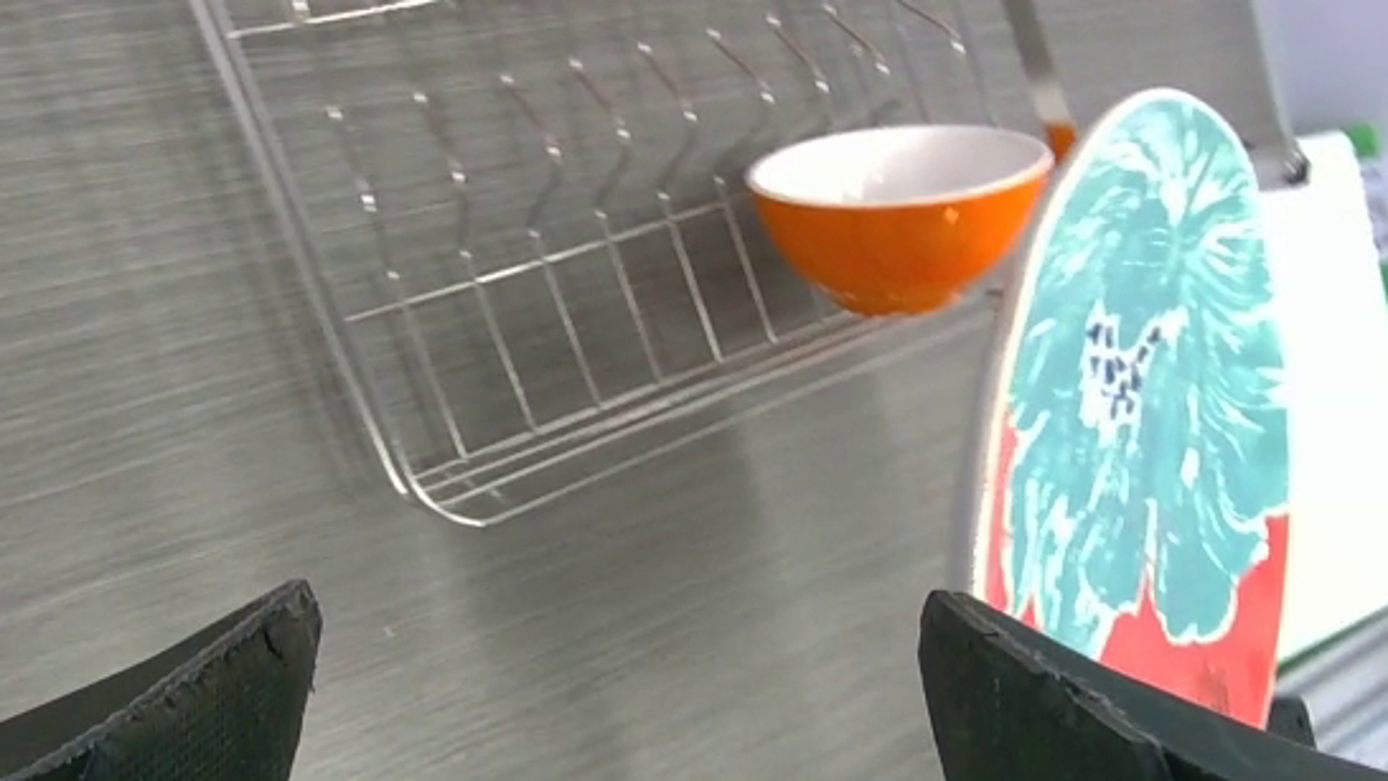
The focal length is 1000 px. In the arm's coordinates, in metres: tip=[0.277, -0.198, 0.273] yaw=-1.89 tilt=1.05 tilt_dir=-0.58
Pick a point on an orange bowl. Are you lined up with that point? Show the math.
Orange bowl: at (893, 214)
Spot straight below the gripper: (358, 590)
Error right in the picture ≈ 0.162 m
Error up in the picture ≈ 0.132 m
Picture right, in the arm's axes = (cos(yaw), sin(yaw)) = (cos(-1.89), sin(-1.89)) = (-0.314, -0.949)
Picture up, in the arm's axes = (-sin(yaw), cos(yaw)) = (0.949, -0.314)
Move = error right · picture right + error up · picture up = 0.162 · (-0.314, -0.949) + 0.132 · (0.949, -0.314) = (0.074, -0.195) m
New position = tip + move = (0.277, -0.198) + (0.074, -0.195) = (0.351, -0.393) m
Length of the move = √(0.074² + (-0.195)²) = 0.209 m
Lined up (within 0.02 m)? 0.209 ≥ 0.02, so no
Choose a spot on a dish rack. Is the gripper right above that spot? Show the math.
Dish rack: at (509, 75)
Spot straight below the gripper: (358, 590)
Error right in the picture ≈ 0.054 m
Error up in the picture ≈ 0.216 m
Picture right, in the arm's axes = (cos(yaw), sin(yaw)) = (cos(-1.89), sin(-1.89)) = (-0.314, -0.949)
Picture up, in the arm's axes = (-sin(yaw), cos(yaw)) = (0.949, -0.314)
Move = error right · picture right + error up · picture up = 0.054 · (-0.314, -0.949) + 0.216 · (0.949, -0.314) = (0.188, -0.119) m
New position = tip + move = (0.277, -0.198) + (0.188, -0.119) = (0.465, -0.317) m
Length of the move = √(0.188² + (-0.119)²) = 0.222 m
Lined up (within 0.02 m)? 0.222 ≥ 0.02, so no
